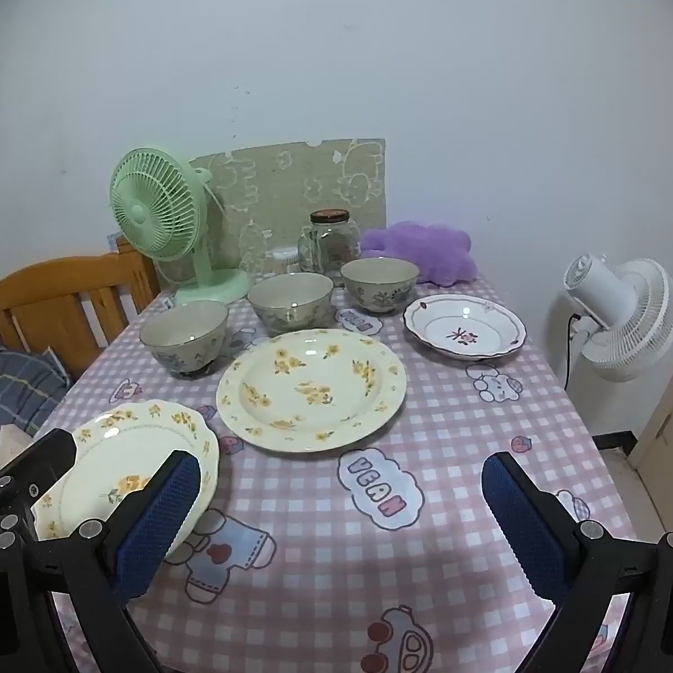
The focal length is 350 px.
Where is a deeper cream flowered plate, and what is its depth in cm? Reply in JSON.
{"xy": [319, 388], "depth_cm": 40.2}
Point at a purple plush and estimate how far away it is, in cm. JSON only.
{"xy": [435, 248], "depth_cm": 61.1}
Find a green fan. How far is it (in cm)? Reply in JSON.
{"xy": [159, 202], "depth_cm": 45.5}
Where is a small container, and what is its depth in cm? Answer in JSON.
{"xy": [329, 243], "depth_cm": 60.9}
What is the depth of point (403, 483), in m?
0.29
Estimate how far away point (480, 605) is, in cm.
18.9
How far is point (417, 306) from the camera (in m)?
0.51
